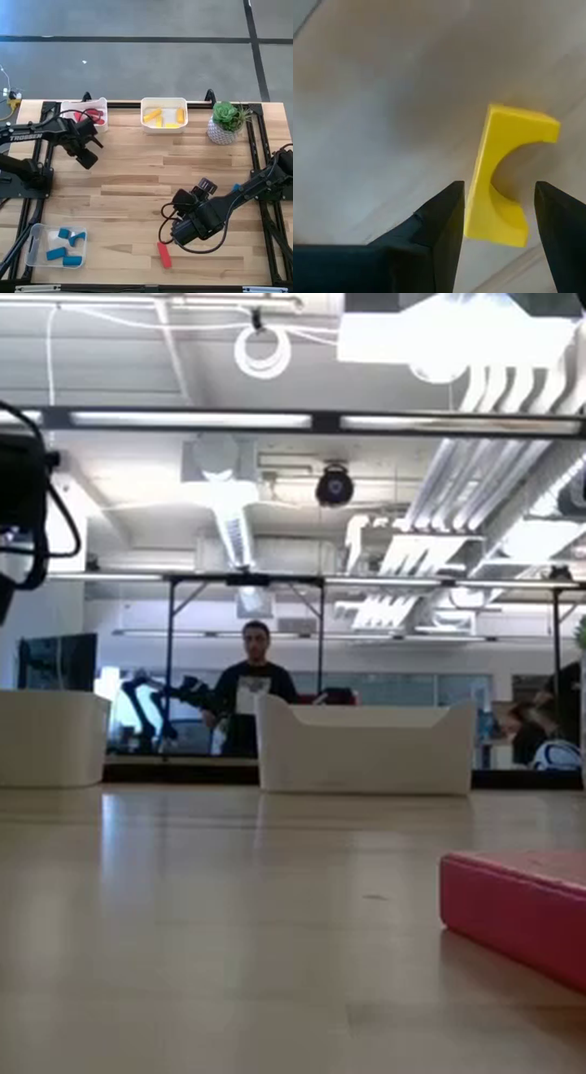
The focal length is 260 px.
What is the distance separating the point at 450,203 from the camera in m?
0.083

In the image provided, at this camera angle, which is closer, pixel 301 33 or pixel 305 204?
pixel 301 33

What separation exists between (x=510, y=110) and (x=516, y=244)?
0.201 ft

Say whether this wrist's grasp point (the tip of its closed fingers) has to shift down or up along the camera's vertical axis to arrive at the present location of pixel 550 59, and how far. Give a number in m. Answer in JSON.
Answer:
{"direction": "up", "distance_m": 0.063}

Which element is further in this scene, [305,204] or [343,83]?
[305,204]

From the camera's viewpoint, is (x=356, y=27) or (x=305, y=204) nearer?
(x=356, y=27)

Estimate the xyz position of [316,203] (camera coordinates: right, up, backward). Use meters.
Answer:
(-0.070, -0.033, -0.163)

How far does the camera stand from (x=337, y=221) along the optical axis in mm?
164

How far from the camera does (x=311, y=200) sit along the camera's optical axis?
0.534 ft

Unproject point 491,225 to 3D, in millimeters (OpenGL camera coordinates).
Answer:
(24, -36, -117)

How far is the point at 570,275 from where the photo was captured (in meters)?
0.071

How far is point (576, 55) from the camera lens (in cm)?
12.0

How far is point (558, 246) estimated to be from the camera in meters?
0.078

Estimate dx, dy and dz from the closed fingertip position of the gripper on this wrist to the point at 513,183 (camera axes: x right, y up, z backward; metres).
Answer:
(0.014, 0.000, -0.035)

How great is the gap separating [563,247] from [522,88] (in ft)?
0.265

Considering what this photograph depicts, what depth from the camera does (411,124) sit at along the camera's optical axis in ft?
0.466

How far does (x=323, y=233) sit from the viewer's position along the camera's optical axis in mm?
167

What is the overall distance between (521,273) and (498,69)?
0.122 m

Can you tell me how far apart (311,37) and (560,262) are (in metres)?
0.147

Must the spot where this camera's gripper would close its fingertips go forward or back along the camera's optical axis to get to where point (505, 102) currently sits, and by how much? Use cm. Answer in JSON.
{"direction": "forward", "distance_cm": 2.5}

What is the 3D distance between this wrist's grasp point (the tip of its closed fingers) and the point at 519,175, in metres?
0.038

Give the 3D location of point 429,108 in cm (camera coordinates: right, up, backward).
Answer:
(-0.5, 1.9, -13.9)

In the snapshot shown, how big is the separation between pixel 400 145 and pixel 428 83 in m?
0.036

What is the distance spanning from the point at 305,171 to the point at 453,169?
0.083 m

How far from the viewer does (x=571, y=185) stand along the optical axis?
0.449ft
